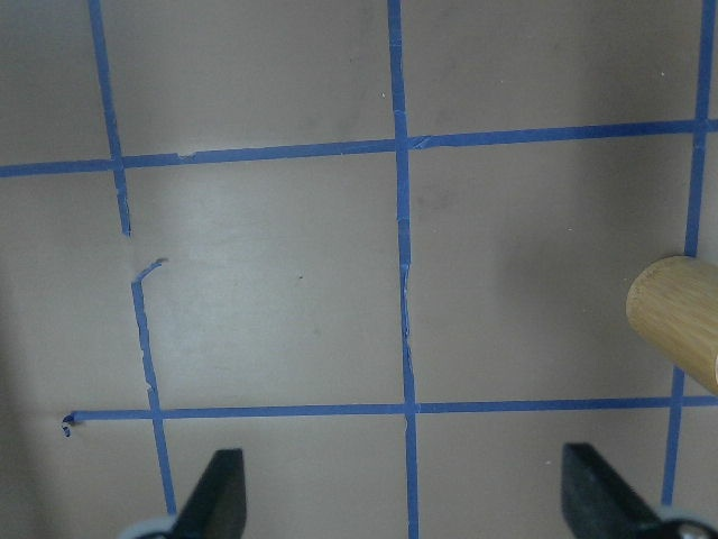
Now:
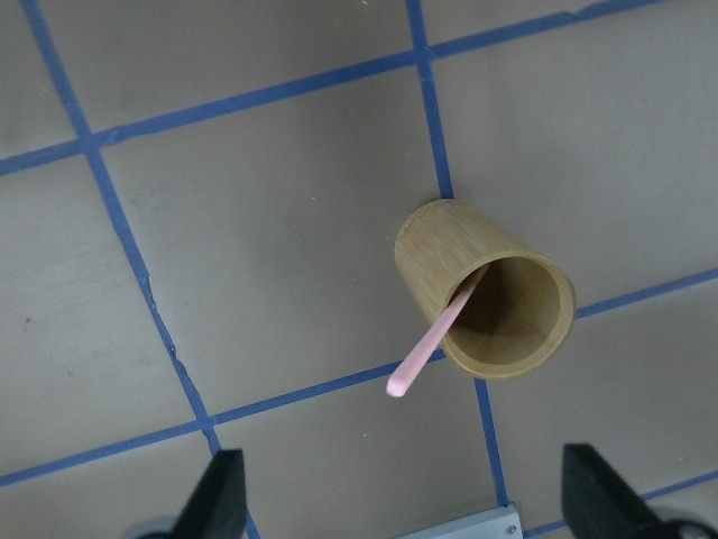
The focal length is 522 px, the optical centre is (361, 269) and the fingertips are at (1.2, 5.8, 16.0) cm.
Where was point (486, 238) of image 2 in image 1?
out of view
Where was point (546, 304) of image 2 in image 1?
out of view
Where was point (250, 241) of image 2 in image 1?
[504, 255]
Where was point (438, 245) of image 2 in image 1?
[708, 289]
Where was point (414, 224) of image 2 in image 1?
[662, 271]
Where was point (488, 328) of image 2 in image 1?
out of view
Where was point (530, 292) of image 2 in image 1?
out of view
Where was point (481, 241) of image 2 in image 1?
out of view
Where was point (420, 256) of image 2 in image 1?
[680, 297]
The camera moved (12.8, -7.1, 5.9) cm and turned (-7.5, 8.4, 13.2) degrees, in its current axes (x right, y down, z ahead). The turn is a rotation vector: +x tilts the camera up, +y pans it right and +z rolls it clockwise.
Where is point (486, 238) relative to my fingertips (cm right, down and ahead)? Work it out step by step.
In image 1: out of view, so can't triangulate
Depth ≈ 30.6 cm
Right of the camera = (x − centre x) × depth / focal length = (486 − 361) × 30.6 / 522 = 7.3 cm
Down from the camera = (y − centre y) × depth / focal length = (238 − 269) × 30.6 / 522 = -1.8 cm
From the fingertips = (right, down, depth) − fingertips = (7.3, -1.8, 30.6) − (1.2, 5.8, 16.0) = (6.1, -7.6, 14.6) cm
If I closed now, would that point be between the fingertips? no
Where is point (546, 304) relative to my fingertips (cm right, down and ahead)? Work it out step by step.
In image 1: out of view, so can't triangulate
Depth ≈ 32.2 cm
Right of the camera = (x − centre x) × depth / focal length = (546 − 361) × 32.2 / 522 = 11.4 cm
Down from the camera = (y − centre y) × depth / focal length = (304 − 269) × 32.2 / 522 = 2.2 cm
From the fingertips = (right, down, depth) − fingertips = (11.4, 2.2, 32.2) − (1.2, 5.8, 16.0) = (10.2, -3.6, 16.2) cm
If I closed now, would that point be between the fingertips? no
